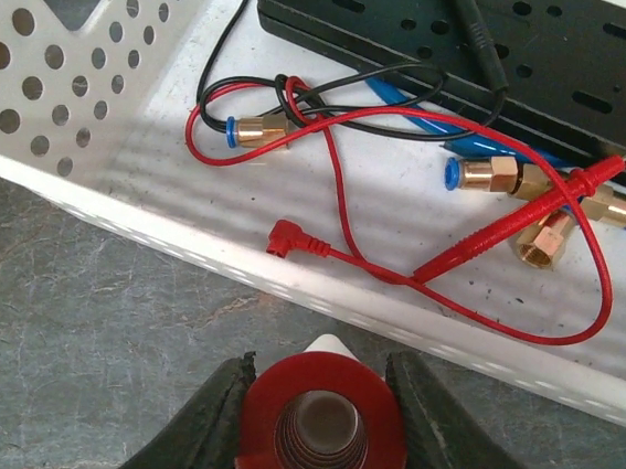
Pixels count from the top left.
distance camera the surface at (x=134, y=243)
Roughly 18.5 cm.
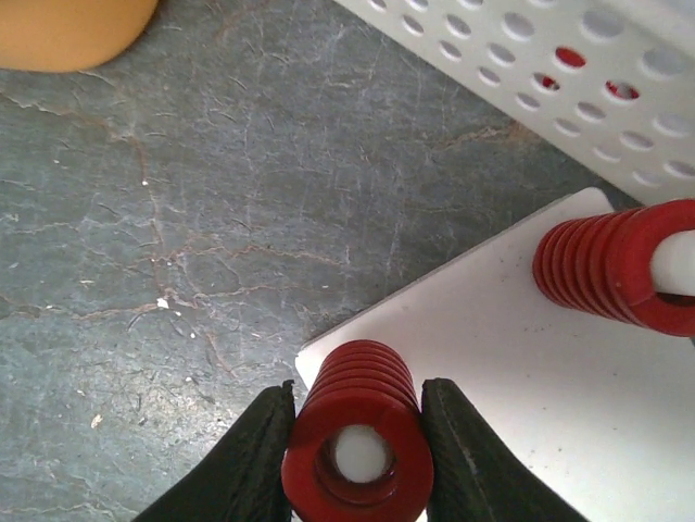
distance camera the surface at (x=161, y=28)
Roughly 16.4 cm.
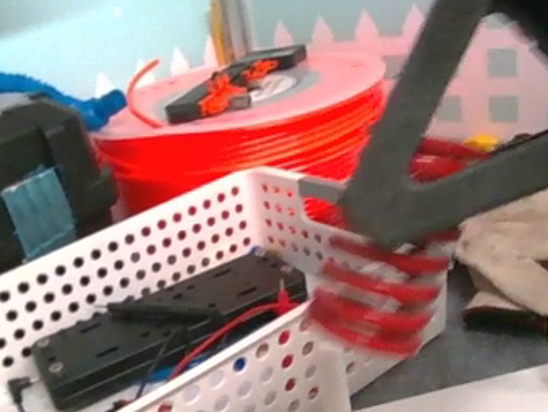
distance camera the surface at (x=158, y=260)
Roughly 51.9 cm.
